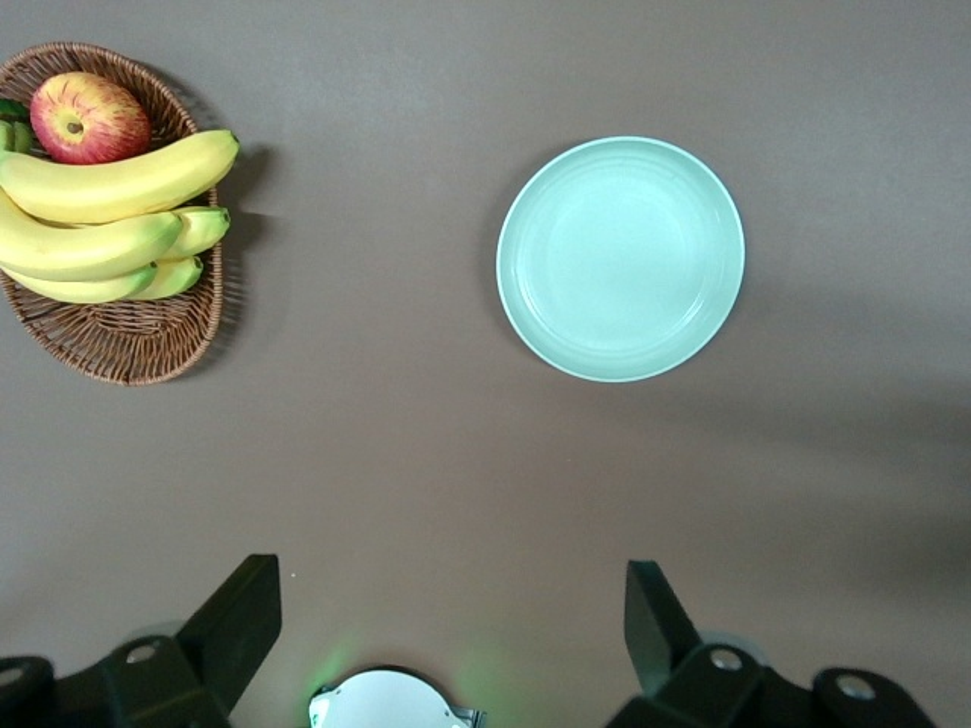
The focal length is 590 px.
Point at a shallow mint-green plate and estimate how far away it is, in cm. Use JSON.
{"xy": [622, 257], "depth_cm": 49.6}
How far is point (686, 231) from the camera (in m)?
0.48
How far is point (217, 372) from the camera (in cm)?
55.9
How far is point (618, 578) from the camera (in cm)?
59.9
